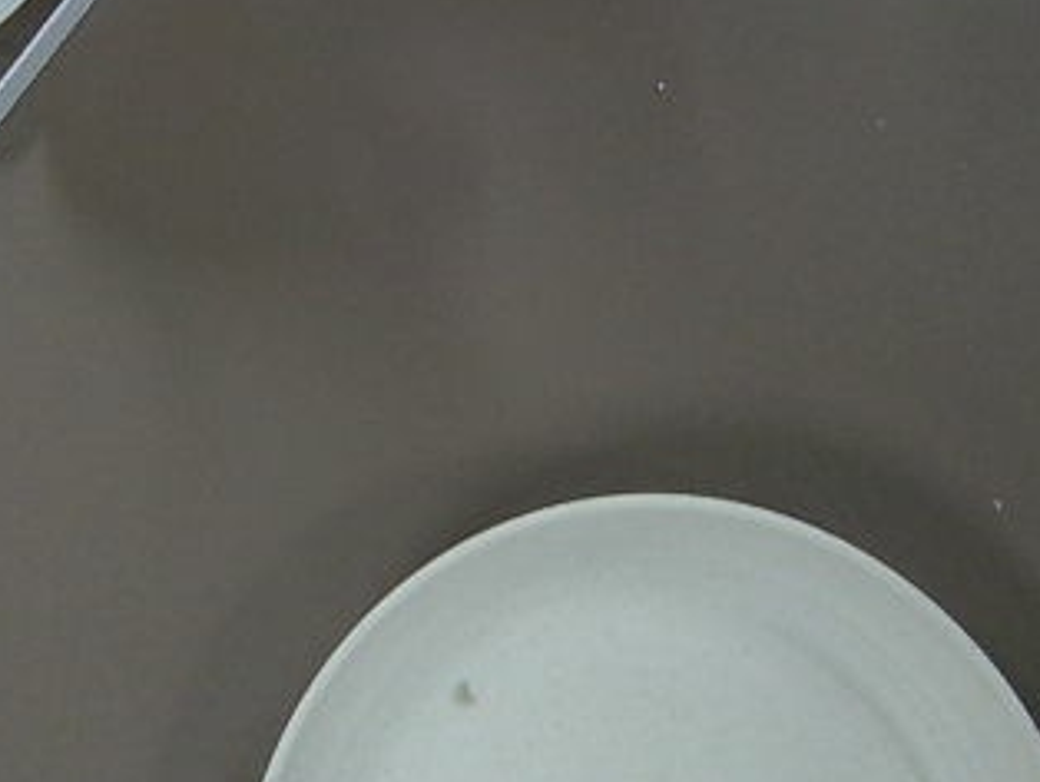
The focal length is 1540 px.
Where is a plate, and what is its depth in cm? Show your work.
Location: (647, 733)
Opposite edges: (283, 737), (1038, 737)
Apparent size = 1038 - 283 = 755 px
True size ~ 18.0 cm
Distance from the camera = focal length * true size / apparent size = 1540 * 18.0 / 755 = 36.7 cm
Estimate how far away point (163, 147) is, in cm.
42.2
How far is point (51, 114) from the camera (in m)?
0.425
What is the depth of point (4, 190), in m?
0.420
